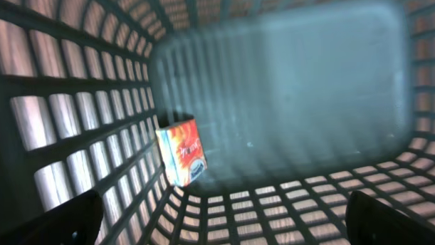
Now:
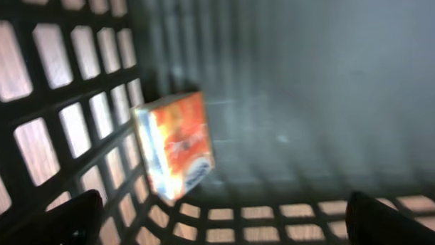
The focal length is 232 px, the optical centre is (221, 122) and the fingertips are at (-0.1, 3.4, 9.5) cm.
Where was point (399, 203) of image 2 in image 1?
[329, 177]
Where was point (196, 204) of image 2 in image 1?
[197, 195]
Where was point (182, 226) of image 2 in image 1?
[190, 206]
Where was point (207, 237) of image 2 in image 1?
[206, 211]
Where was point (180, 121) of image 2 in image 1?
[184, 135]
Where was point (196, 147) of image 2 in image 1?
[195, 152]
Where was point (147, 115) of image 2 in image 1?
[165, 133]
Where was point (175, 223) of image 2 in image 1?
[186, 204]
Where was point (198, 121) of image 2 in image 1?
[194, 136]
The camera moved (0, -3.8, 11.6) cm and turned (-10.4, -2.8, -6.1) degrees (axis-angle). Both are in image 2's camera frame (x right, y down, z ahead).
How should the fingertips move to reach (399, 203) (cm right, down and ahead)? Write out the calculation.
In image 1: (329, 177)
Lens distortion: small
With the camera's turn undone = (329, 177) rotated by (10.4, 2.8, 6.1) degrees = (335, 146)
Disparity in x = 335 - 399 = -64 px
Pixels from centre = 335 - 221 = 114 px
Depth = (focal length * move right - pixels from centre * move ahead) / disparity = (232 * 0 - 114 * 11.6) / (-64) = (0 - 1322.4) / (-64) = -1322.4 / (-64) = 20.7 cm
Right of the camera: about 16.1 cm
Down from the camera: about 7.3 cm
Offset = (right, down, depth) - fingertips = (16.1, 7.3, 20.7) - (-0.1, 3.4, 9.5) = (16.2, 3.9, 11.2) cm
Would the fingertips close on that exact spot? no
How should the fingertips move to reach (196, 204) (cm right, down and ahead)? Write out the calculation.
In image 1: (197, 195)
Lens distortion: small
With the camera's turn undone = (197, 195) rotated by (10.4, 2.8, 6.1) degrees = (204, 148)
Disparity in y = 148 - 204 = -56 px
Pixels from centre = 148 - 122 = 26 px
Depth = (focal length * move down - pixels from centre * move ahead) / disparity = (232 * (-3.8) - 26 * 11.6) / (-56) = (-881.6 - 301.6) / (-56) = -1183.2 / (-56) = 21.1 cm
Right of the camera = (x - centre x) * depth / focal length = (196 - 221) * 21.1 / 232 = -2.3 cm
Down from the camera = (y - centre y) * depth / focal length = (204 - 122) * 21.1 / 232 = 7.5 cm
Offset = (right, down, depth) - fingertips = (-2.3, 7.5, 21.1) - (-0.1, 3.4, 9.5) = (-2.2, 4.1, 11.6) cm
Would the fingertips close on that exact spot? no
